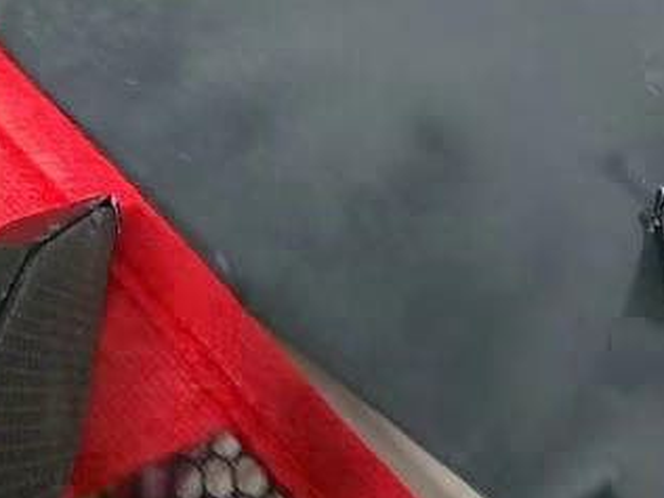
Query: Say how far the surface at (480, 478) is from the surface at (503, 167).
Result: 1.5 in.
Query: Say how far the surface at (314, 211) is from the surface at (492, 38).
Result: 1.3 in.
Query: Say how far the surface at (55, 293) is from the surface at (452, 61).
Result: 2.4 in.
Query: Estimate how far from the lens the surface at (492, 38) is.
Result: 4.4 in.
